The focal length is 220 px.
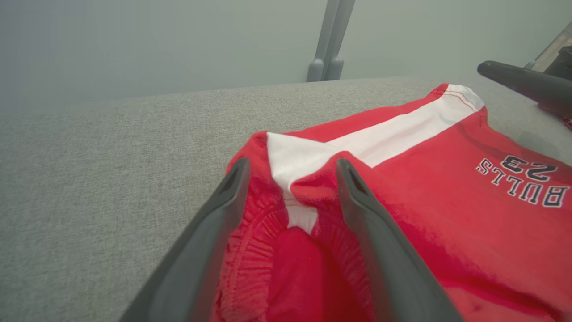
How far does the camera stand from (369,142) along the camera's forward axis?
0.563 feet

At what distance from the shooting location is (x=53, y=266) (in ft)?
0.367

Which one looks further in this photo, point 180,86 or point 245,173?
point 180,86

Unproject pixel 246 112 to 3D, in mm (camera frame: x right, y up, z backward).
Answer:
(-39, 40, -216)

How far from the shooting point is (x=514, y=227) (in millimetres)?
140

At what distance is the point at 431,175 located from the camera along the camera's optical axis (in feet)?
0.551

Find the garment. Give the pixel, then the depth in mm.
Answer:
[447, 201], 152 mm

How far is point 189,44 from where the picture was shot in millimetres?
440

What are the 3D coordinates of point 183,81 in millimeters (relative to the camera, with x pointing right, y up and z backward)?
(-234, 164, -496)

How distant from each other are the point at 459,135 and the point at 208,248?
0.248m

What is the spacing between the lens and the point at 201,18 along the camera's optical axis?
41.2cm

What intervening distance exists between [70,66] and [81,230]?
0.454 meters

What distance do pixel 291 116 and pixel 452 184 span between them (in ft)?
0.481

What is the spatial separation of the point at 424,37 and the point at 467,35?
178mm

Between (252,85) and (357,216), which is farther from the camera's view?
(252,85)

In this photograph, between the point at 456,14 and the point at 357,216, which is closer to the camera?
the point at 357,216

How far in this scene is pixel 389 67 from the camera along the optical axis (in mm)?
663

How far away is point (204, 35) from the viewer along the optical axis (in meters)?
0.437
